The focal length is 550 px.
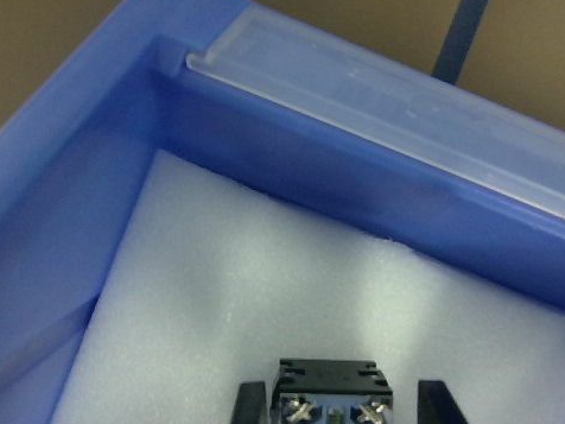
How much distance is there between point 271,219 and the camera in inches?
7.44

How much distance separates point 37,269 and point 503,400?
0.519ft

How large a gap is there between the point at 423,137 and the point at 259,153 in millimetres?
49

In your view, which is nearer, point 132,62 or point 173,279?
point 132,62

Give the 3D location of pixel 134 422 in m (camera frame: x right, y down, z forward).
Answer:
(-0.050, 0.072, 0.190)

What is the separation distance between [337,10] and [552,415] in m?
0.167

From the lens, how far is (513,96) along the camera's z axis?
21.0 cm

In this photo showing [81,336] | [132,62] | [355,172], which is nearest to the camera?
[132,62]

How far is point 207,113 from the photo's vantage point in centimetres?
15.6

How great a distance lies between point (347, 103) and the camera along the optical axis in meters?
0.149

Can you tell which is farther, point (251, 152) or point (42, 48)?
point (42, 48)

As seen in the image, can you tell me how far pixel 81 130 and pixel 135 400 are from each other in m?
0.106

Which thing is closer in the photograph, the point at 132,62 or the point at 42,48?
the point at 132,62

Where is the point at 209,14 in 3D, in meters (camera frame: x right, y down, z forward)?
(-0.020, -0.053, 0.149)

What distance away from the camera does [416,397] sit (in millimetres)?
192

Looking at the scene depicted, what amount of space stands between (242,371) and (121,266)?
5.4cm

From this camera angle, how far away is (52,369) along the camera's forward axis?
172mm

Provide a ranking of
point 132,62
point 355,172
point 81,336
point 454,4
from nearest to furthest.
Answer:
point 132,62 → point 355,172 → point 81,336 → point 454,4

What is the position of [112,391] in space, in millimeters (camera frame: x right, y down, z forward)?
(-58, 61, 189)

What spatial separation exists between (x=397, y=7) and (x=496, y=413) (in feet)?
0.500

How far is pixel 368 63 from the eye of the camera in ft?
0.517

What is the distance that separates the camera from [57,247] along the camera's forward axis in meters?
0.138

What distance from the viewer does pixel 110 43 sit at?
133mm
